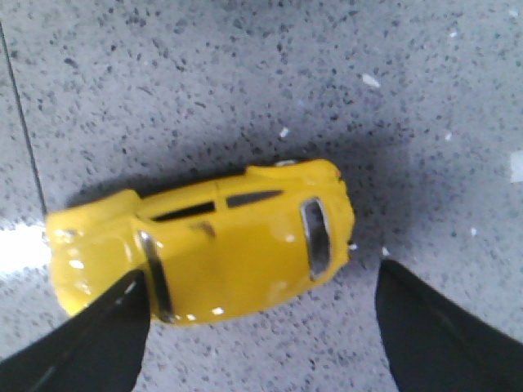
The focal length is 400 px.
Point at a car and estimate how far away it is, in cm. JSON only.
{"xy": [225, 248], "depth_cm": 11.7}
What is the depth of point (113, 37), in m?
0.14
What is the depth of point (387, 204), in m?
0.16
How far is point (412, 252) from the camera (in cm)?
16.8
